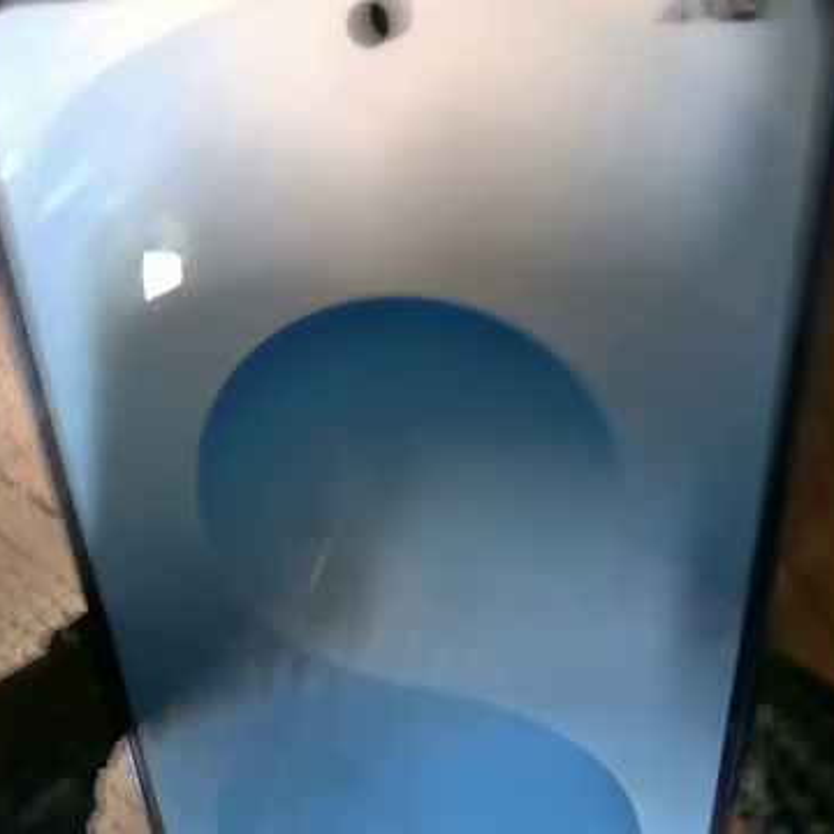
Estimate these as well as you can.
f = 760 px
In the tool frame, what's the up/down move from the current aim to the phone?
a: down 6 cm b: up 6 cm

b

